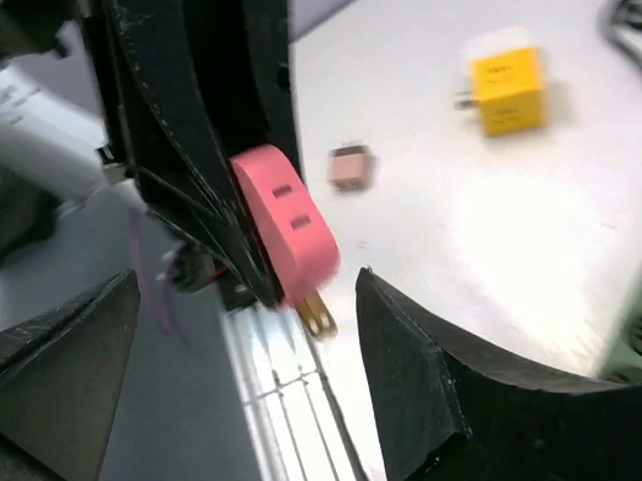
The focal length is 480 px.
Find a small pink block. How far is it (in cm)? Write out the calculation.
Position in the image: (350, 166)
Edges: (351, 145), (351, 190)
Size in pixels = 190 - 145 = 45 px
Real size: about 5.3 cm
Depth = focal length * real size / size in pixels = 480 * 5.3 / 45 = 56.5 cm
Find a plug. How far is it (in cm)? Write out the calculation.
Position in the image: (288, 227)
Edges: (263, 147), (316, 289)
Size in pixels = sqrt((316 - 263)^2 + (289 - 147)^2) = 152 px
Real size: about 5.4 cm
Depth = focal length * real size / size in pixels = 480 * 5.4 / 152 = 17.1 cm
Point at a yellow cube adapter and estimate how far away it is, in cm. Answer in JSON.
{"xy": [507, 90], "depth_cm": 45.5}
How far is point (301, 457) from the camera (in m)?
0.448
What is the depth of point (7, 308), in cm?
81.5
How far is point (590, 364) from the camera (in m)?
0.370
